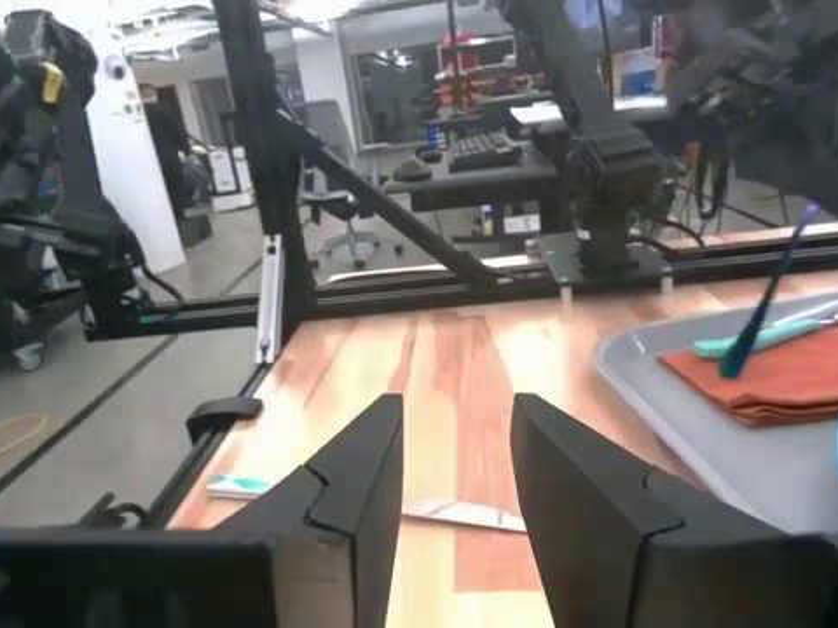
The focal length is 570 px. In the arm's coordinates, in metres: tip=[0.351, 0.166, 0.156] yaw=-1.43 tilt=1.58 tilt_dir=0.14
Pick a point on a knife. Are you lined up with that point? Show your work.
Knife: at (229, 487)
Spot straight below the gripper: below the image
Error right in the image: about -0.146 m
Error up in the image: about 0.224 m
Image right, in the arm's axes = (cos(yaw), sin(yaw)) = (cos(-1.43), sin(-1.43)) = (0.140, -0.990)
Image up, in the arm's axes = (-sin(yaw), cos(yaw)) = (0.990, 0.140)
Move = error right * image right + error up * image up = -0.146 * (0.140, -0.990) + 0.224 * (0.990, 0.140) = (0.201, 0.176) m
New position = tip + move = (0.351, 0.166) + (0.201, 0.176) = (0.552, 0.342) m
Distance to move = sqrt(0.201^2 + 0.176^2) = 0.267 m
Lined up (within 0.02 m)? 0.267 >= 0.02, so no
